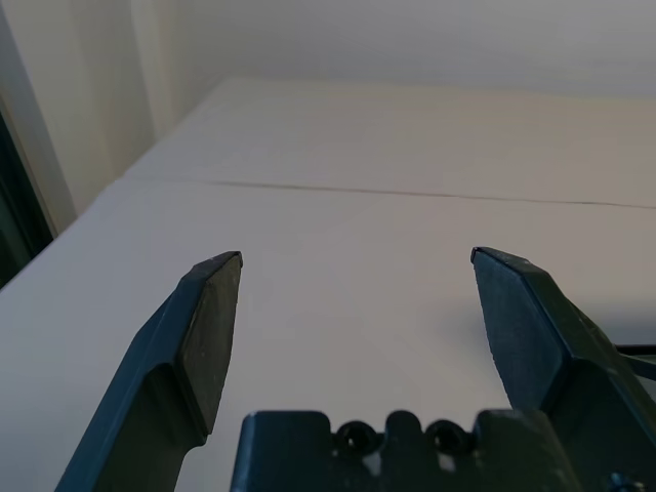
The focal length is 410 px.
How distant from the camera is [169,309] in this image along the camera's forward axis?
8.8cm

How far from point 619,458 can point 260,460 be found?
5.9 cm

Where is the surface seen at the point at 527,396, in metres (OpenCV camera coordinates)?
(0.043, 0.032, 0.087)

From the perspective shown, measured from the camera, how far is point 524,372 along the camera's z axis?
0.291 feet

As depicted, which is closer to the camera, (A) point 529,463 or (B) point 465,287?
(A) point 529,463

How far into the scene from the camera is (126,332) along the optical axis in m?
0.27

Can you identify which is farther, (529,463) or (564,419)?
(564,419)

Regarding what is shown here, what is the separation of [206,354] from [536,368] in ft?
0.23

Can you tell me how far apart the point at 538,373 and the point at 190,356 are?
71mm

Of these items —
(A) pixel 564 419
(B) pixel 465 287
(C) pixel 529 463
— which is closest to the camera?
(C) pixel 529 463

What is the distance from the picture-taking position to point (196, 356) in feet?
0.28

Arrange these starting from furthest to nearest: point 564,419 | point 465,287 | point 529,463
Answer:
point 465,287
point 564,419
point 529,463

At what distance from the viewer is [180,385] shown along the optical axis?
0.08 metres

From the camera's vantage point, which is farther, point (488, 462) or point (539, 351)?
point (539, 351)

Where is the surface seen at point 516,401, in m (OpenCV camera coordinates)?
(0.043, 0.035, 0.092)

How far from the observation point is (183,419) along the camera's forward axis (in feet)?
0.27

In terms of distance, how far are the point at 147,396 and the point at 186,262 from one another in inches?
10.62

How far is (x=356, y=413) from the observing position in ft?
0.75

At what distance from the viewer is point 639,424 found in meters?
0.06

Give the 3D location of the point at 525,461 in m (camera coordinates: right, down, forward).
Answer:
(0.027, 0.030, 0.055)

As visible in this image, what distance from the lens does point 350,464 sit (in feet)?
0.18

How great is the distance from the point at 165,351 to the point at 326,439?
3.7 cm
